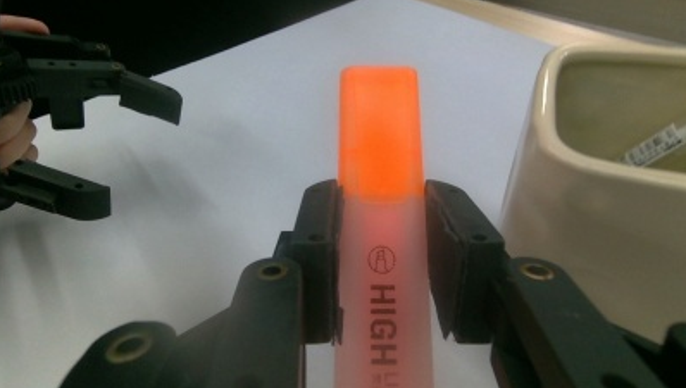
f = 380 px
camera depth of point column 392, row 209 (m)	0.081
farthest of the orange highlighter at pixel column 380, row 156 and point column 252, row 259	point column 252, row 259
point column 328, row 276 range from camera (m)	0.070
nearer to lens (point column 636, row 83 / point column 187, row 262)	point column 636, row 83
